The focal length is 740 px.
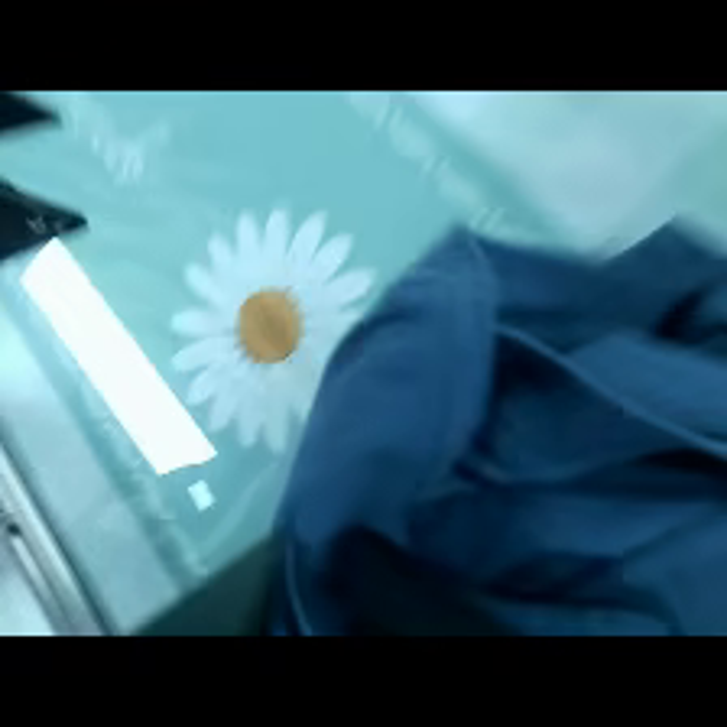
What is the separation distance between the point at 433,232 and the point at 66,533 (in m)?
0.257

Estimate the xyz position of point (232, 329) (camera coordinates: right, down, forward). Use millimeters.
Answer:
(-43, -38, 383)

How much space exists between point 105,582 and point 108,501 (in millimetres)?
45

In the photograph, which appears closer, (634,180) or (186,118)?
(634,180)

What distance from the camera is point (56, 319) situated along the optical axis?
0.428m

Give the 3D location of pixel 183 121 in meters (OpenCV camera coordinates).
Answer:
(-0.072, -0.155, 0.407)

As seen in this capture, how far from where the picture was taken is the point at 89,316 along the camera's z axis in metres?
0.427

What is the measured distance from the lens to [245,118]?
0.388 meters

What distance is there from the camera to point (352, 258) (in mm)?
352

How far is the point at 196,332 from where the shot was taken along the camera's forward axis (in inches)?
15.46

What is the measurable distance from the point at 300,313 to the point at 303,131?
0.091 m

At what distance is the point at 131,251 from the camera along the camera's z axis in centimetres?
41.5

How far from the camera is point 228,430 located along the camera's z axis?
1.249 feet

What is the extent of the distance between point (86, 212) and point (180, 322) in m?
0.097

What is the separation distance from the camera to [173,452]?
39.6cm

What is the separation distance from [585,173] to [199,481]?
0.232 metres

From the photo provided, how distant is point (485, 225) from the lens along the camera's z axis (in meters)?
0.320

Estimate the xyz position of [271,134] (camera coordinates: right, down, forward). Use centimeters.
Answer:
(-2.3, -13.7, 38.0)

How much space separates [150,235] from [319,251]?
107 millimetres

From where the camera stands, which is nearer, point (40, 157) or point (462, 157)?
point (462, 157)
